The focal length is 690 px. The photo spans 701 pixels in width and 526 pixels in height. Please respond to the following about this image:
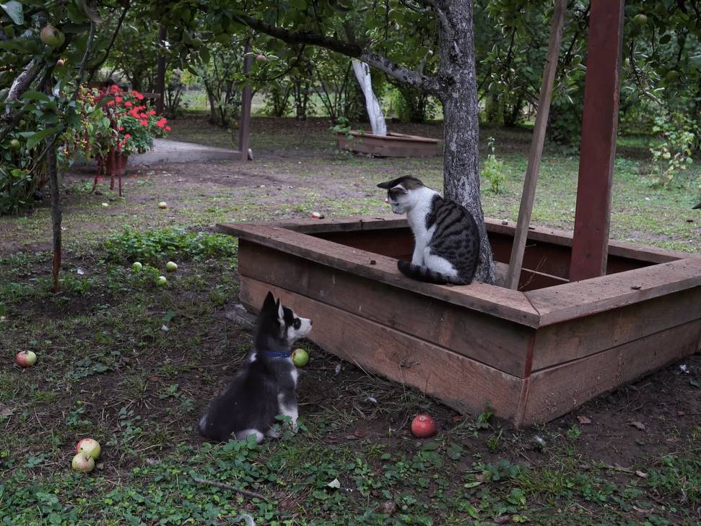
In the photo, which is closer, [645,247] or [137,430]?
[137,430]

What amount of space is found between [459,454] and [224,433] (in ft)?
3.61

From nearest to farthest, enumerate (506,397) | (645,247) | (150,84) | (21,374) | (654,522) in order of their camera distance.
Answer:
1. (654,522)
2. (506,397)
3. (21,374)
4. (645,247)
5. (150,84)

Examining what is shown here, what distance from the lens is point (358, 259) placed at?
386 centimetres

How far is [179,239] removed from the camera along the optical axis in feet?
22.6

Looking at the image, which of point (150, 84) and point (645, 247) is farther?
point (150, 84)

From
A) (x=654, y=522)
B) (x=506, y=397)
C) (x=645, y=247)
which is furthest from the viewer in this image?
(x=645, y=247)

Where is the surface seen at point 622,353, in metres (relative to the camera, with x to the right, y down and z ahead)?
(1.47, 0.49, 3.74)

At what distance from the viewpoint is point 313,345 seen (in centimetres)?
436

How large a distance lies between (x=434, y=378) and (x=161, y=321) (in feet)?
6.93

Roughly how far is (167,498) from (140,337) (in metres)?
1.88

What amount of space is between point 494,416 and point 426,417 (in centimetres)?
33

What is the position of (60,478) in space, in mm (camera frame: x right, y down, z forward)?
(-1226, 910, 2919)

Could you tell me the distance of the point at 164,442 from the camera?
130 inches

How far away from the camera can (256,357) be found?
11.5 ft

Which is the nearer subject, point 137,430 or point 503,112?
point 137,430

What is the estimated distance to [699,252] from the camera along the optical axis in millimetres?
7221

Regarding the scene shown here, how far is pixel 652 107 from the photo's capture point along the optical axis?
60.5 ft

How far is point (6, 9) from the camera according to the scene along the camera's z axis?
2326 mm

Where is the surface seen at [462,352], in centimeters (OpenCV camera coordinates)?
(56, 44, 343)

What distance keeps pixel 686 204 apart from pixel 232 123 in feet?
35.2

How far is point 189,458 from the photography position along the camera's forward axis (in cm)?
312

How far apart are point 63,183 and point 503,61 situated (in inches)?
286
